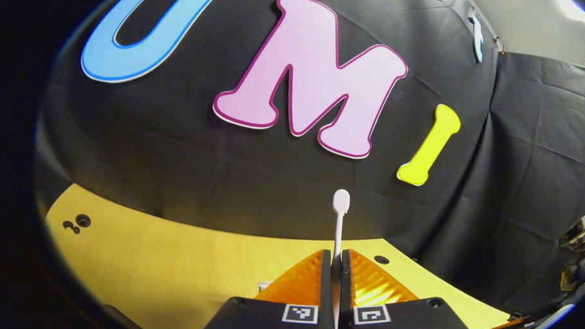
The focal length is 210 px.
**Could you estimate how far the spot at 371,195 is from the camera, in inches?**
approx. 20 inches

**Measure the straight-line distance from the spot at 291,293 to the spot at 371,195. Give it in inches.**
approx. 19 inches

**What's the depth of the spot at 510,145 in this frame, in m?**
approx. 0.49 meters

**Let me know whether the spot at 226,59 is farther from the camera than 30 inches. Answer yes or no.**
no

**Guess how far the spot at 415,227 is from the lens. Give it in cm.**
approx. 66 centimeters

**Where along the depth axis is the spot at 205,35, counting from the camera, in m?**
approx. 0.26 meters

